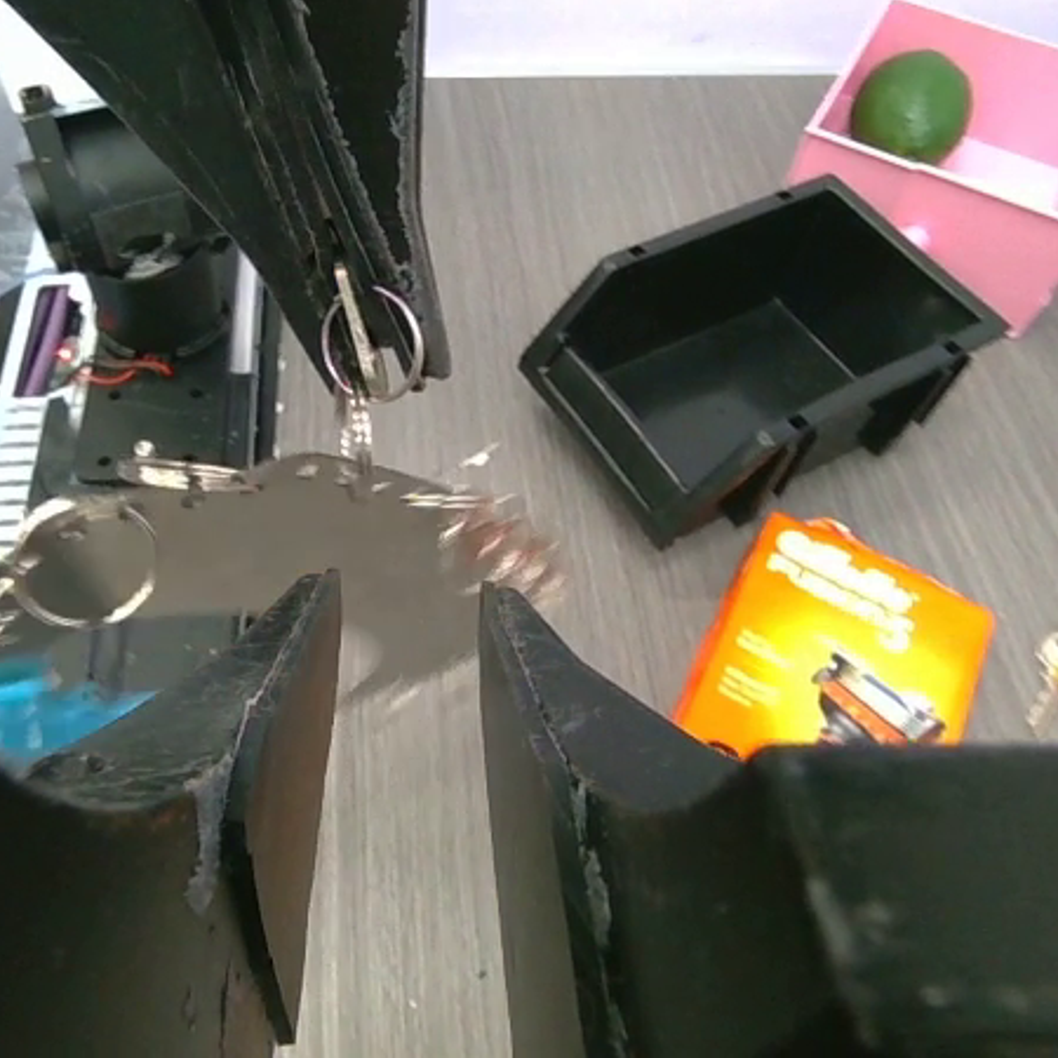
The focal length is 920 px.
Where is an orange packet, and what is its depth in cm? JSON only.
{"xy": [833, 645], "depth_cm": 37.5}
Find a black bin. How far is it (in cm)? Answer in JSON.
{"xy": [772, 339], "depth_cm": 49.5}
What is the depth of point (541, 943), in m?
0.073
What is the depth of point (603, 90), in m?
0.620
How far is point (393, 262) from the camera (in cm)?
13.4
